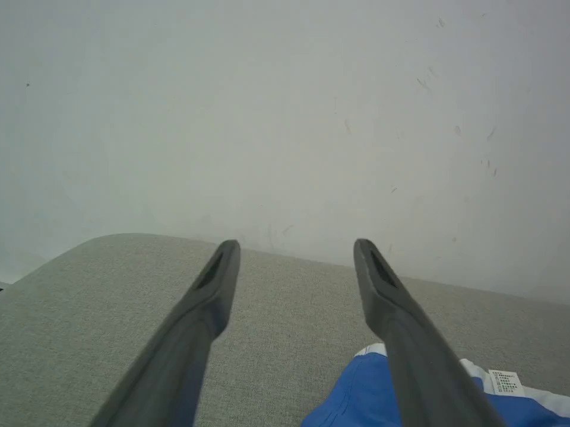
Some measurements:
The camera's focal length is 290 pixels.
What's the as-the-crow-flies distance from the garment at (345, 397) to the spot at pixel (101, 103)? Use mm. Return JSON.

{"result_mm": 643}

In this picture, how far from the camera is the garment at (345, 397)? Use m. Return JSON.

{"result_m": 0.241}

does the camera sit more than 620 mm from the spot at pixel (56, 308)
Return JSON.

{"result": false}

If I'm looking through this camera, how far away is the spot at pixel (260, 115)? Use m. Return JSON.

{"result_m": 0.549}

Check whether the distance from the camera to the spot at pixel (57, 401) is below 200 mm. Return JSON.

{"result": false}

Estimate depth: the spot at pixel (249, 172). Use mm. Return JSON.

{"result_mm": 594}

